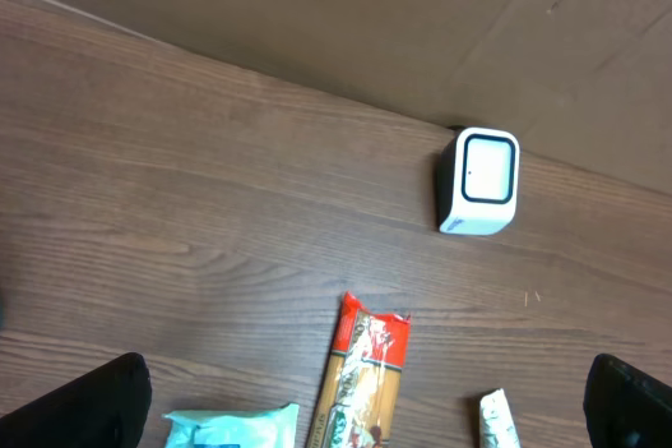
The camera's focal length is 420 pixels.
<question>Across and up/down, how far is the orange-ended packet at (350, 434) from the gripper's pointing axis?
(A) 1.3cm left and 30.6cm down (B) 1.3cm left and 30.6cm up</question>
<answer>A</answer>
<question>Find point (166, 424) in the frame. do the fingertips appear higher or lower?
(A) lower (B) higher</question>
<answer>B</answer>
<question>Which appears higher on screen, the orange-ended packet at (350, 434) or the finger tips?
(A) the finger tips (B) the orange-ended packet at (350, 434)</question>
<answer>A</answer>
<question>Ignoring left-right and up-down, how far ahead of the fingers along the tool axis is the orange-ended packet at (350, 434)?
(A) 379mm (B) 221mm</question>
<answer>B</answer>
